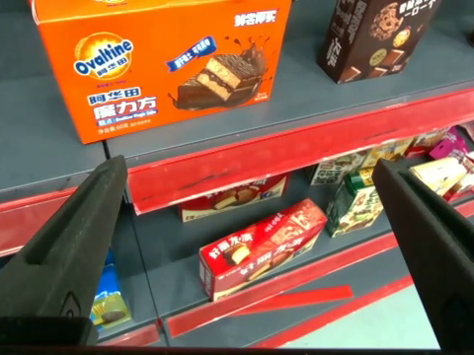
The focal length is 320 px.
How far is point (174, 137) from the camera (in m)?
0.263
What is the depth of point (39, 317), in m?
0.063
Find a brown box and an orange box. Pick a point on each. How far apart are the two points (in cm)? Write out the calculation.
Brown box: pixel (376, 29), depth ≈ 29.5 cm
Orange box: pixel (162, 62), depth ≈ 23.1 cm
Difference in the image plane ≈ 19.0 cm
Depth difference = 29.5 - 23.1 = 6.4 cm
Total distance = √(difference in the image plane² + depth difference²) = √(19.0² + 6.4²) = 20.0 cm
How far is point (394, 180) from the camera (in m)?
0.107
